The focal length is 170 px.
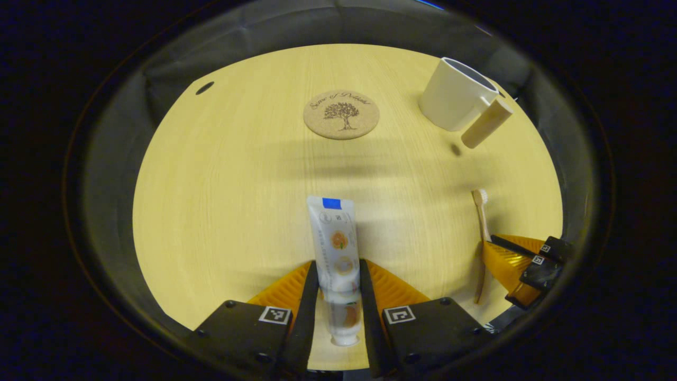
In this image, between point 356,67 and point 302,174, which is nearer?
point 302,174

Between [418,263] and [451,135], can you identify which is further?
[451,135]

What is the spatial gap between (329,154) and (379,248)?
0.411 feet

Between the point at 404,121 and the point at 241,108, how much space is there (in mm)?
253

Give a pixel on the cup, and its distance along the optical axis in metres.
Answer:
(455,95), 0.127 metres

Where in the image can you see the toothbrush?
[481,211]

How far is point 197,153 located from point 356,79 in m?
0.30

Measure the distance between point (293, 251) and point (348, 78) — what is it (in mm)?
305

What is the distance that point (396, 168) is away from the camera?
0.18 meters

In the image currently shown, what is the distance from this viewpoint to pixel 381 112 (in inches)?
7.85

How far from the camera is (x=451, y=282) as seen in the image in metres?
0.14

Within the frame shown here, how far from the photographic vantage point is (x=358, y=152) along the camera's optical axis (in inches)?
7.18

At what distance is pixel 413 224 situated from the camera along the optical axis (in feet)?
0.52

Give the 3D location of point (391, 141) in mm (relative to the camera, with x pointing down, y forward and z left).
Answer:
(-71, 185, -65)

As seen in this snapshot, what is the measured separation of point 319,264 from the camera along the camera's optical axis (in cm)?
11.6

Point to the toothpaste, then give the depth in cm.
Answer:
(334, 248), 11.7 cm

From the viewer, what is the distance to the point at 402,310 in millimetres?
63

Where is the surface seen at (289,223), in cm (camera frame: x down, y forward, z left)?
(3.4, 16.4, 4.8)

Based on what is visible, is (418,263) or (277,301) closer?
(277,301)

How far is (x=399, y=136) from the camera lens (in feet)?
0.61
